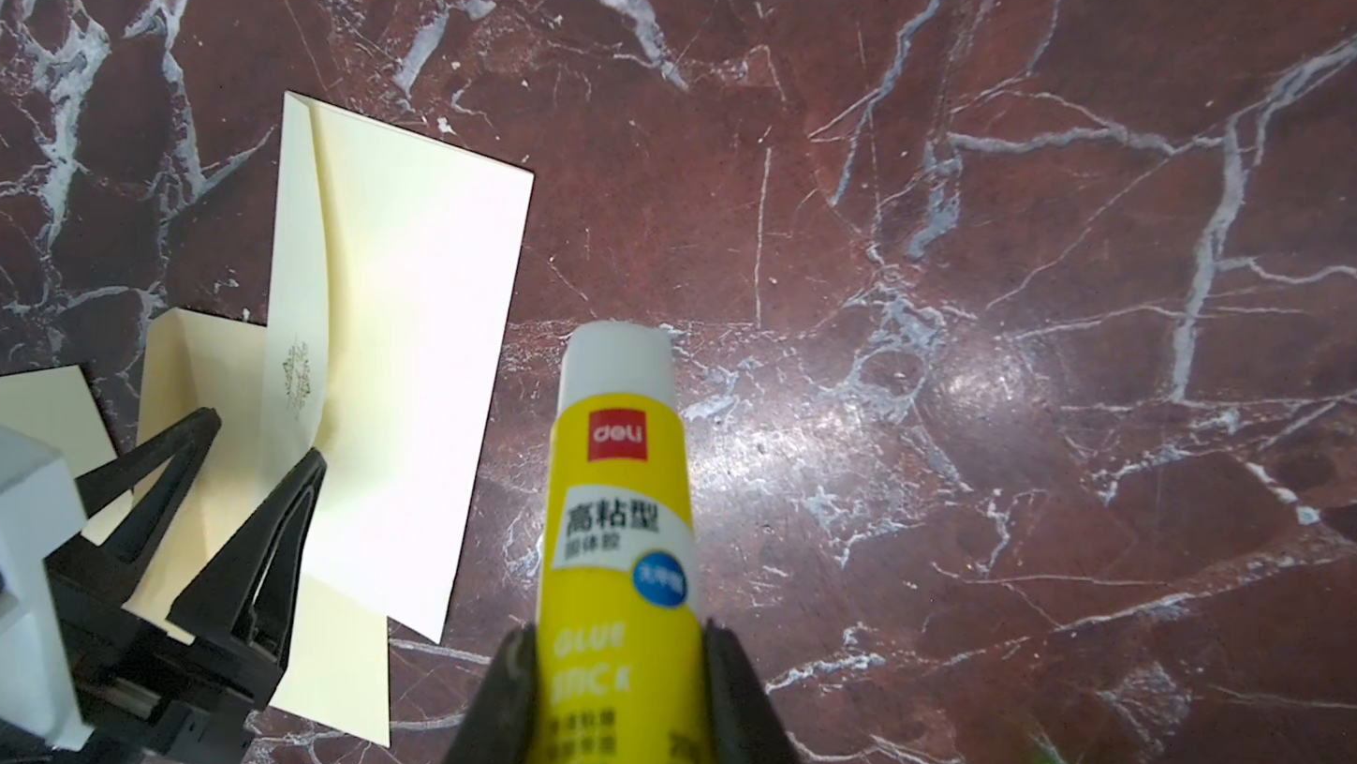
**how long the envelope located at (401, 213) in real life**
22.0 cm

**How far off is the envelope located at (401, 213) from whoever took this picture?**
26.0 cm

